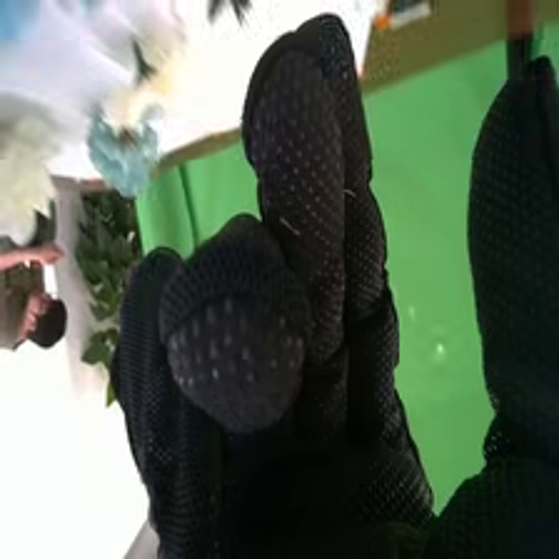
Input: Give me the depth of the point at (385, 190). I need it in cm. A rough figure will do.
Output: 103
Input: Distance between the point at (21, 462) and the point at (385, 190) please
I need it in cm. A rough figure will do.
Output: 321
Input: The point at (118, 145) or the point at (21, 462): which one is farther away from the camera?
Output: point at (21, 462)
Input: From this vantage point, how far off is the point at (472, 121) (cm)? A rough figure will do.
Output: 99
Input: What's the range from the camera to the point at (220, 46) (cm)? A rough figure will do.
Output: 16
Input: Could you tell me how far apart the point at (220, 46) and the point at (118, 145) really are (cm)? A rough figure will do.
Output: 8
